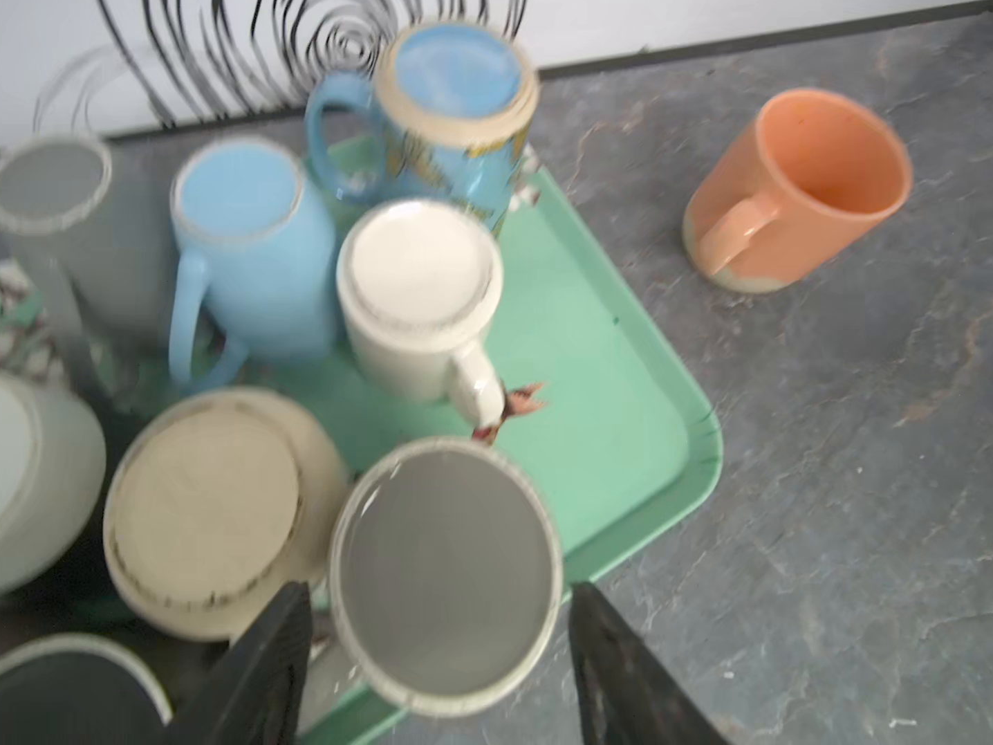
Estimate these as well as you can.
[INFO] the green tray at [608, 360] distance from fingertips: 241 mm.
[INFO] Euclidean distance to the beige mug at [211, 503] from fingertips: 109 mm.
